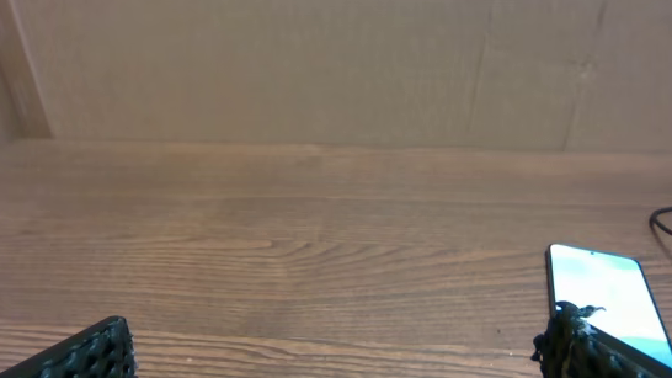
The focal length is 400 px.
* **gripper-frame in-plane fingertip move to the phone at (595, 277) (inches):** 9 to the right, 6 down
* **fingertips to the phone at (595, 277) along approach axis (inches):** 8
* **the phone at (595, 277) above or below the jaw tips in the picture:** above
